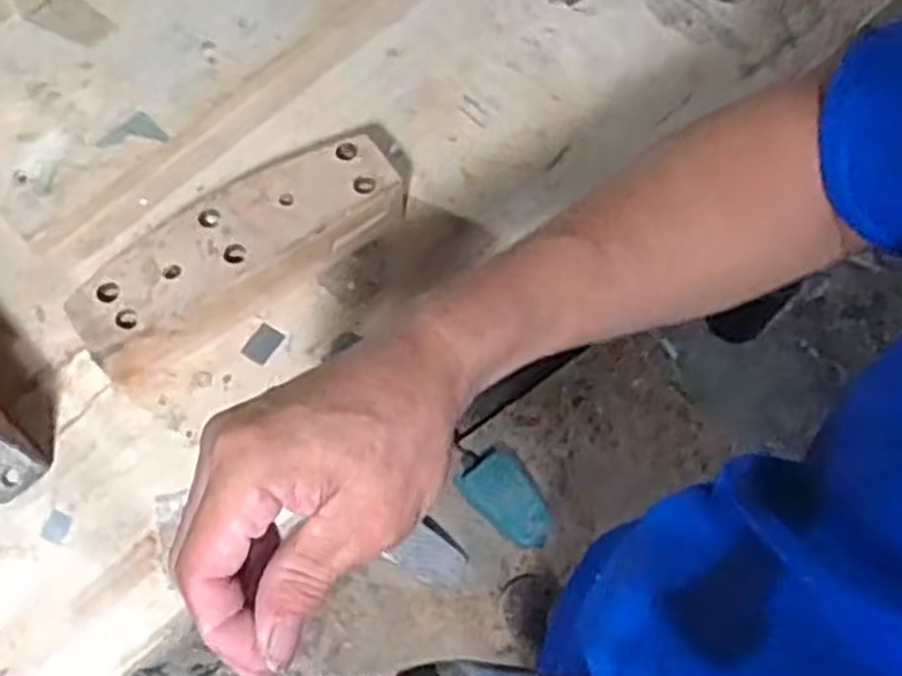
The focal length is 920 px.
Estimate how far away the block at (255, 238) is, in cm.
67.2
